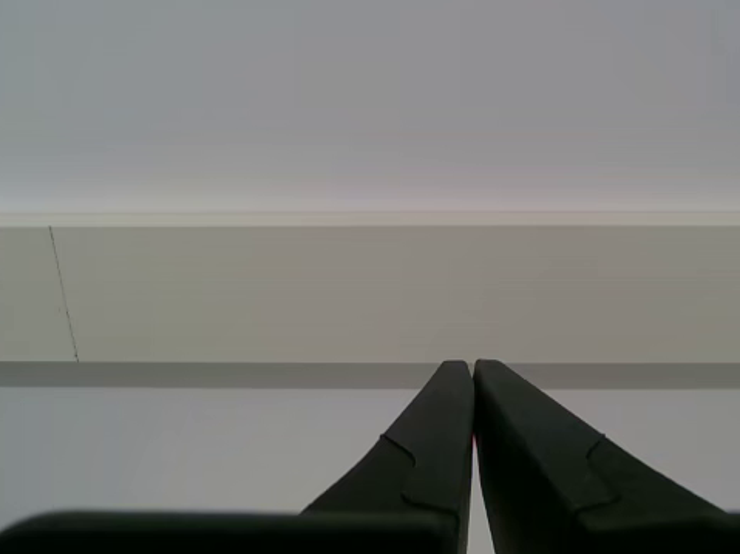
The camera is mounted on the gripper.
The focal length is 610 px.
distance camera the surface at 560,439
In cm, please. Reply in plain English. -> 7.1 cm or so.
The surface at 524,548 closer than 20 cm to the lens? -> Yes
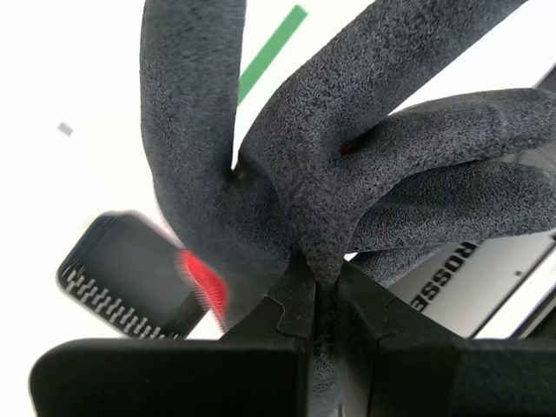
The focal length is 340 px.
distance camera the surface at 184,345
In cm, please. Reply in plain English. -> 3.4 cm or so.
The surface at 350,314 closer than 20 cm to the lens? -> Yes
